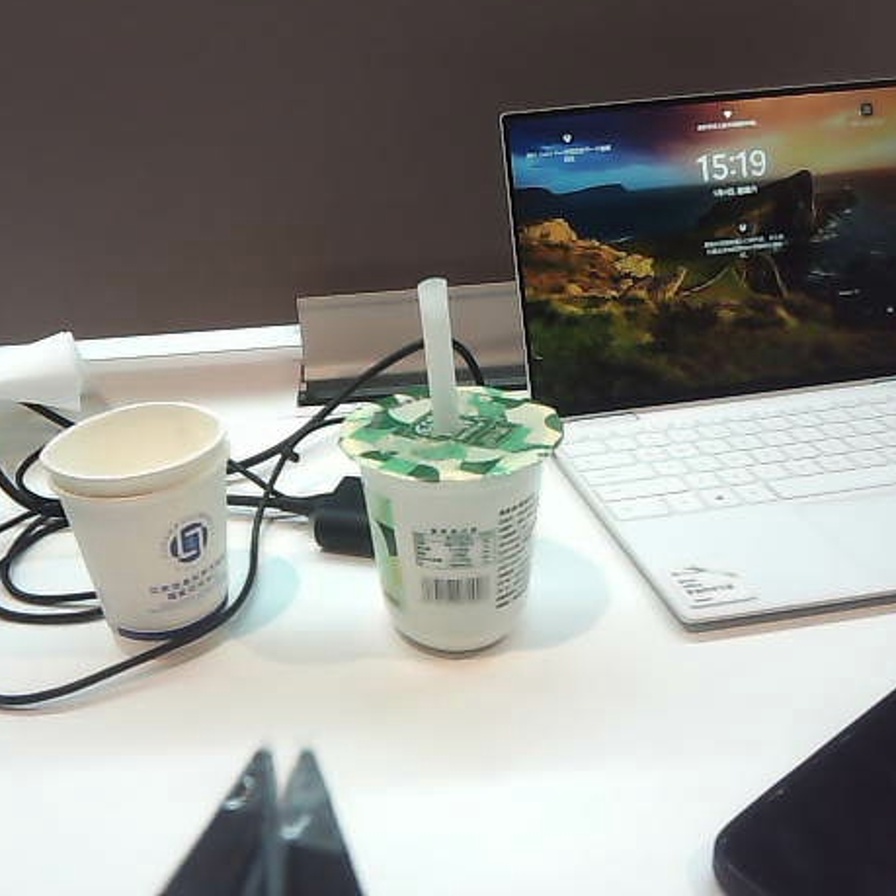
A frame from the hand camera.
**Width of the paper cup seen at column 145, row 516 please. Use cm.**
My estimate is 6.4 centimetres.

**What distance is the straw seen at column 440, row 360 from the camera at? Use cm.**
The camera is 34.2 centimetres from the straw seen at column 440, row 360.

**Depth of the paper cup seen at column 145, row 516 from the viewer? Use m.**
Approximately 0.352 metres.

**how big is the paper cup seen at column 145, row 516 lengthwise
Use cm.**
I'd say 9.9 centimetres.

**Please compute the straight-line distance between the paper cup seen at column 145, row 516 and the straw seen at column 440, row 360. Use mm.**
Estimated: 132 millimetres.

